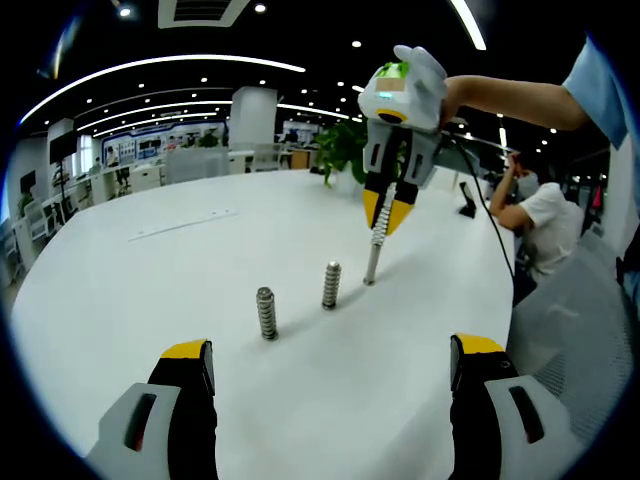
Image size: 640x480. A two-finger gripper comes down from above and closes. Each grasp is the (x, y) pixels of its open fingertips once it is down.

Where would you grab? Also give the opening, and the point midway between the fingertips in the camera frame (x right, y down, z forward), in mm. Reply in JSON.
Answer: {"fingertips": [[322, 277], [344, 296]], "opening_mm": 40, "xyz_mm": [5, 49, 234]}

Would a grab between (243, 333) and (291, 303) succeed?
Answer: Yes

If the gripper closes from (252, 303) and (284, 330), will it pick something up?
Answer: Yes

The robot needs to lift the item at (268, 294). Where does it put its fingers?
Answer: [[247, 318], [287, 314]]

